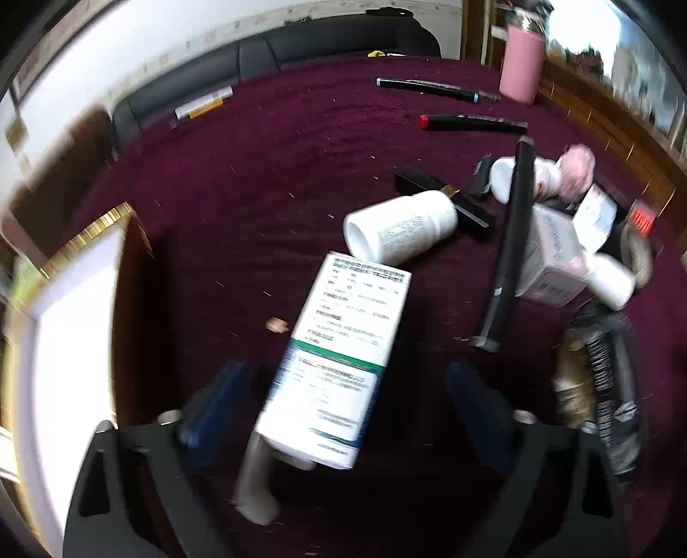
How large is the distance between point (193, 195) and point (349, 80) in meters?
0.27

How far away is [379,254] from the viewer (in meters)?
0.11

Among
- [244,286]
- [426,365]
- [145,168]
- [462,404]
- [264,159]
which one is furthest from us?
[145,168]

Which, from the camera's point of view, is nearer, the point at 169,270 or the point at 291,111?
the point at 169,270

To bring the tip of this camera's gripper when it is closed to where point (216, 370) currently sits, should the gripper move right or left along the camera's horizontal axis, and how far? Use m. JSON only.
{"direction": "left", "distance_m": 0.059}

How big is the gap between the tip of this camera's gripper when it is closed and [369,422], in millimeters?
41

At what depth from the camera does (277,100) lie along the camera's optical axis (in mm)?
254

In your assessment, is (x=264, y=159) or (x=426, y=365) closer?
(x=426, y=365)

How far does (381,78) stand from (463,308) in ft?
1.13

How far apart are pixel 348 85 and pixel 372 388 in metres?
0.35

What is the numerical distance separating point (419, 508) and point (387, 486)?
18mm

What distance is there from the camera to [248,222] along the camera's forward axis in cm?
15.0

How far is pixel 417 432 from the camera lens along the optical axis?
0.09 m

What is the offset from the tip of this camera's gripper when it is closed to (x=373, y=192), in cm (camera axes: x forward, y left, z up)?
(2.6, -1.8, 9.6)

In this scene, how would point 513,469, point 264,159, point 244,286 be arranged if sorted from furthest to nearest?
1. point 264,159
2. point 244,286
3. point 513,469

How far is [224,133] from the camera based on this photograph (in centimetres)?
22.1

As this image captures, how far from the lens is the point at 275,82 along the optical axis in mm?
301

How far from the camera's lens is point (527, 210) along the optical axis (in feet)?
0.36

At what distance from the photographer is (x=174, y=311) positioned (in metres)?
0.12

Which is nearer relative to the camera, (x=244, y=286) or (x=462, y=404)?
(x=462, y=404)

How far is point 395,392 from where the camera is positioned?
0.329ft

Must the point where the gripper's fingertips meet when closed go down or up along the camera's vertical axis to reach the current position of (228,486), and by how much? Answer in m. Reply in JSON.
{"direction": "down", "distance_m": 0.049}

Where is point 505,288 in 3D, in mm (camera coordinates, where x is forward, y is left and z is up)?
(101, -71, 1)

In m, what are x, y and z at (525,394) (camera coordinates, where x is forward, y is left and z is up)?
(0.093, -0.082, -0.047)

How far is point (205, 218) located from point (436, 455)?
0.19 m

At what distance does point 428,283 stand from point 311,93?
286mm

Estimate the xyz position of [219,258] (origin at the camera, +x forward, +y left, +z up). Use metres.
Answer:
(0.138, 0.072, 0.019)
